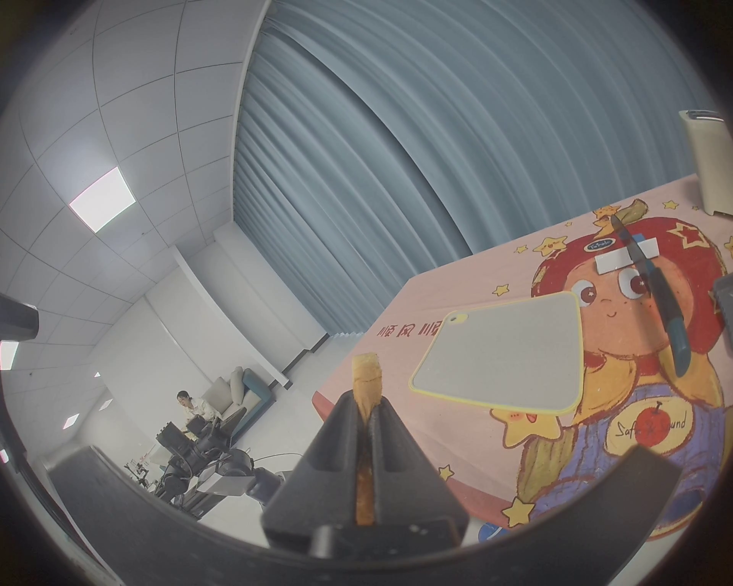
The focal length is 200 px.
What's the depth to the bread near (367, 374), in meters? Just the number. 0.085
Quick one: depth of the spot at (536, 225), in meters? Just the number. 0.752
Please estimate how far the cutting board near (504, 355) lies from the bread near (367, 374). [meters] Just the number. 0.253
